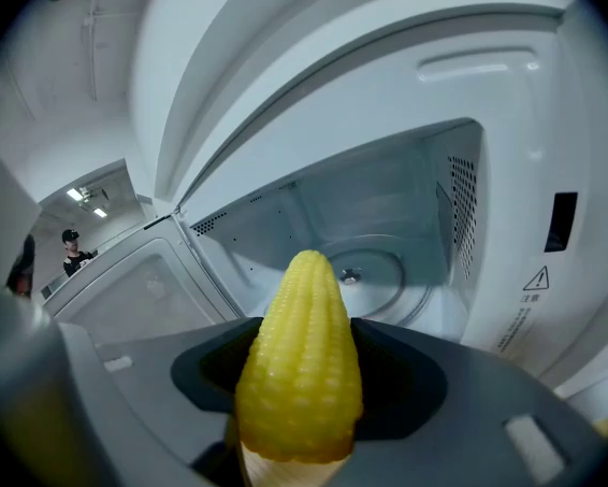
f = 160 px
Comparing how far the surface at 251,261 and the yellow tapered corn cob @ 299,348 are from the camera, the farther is the surface at 251,261.
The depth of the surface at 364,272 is 10 in.
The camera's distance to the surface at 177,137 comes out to 29 in.
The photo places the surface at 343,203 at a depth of 14 in.
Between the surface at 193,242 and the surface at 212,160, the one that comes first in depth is the surface at 212,160.
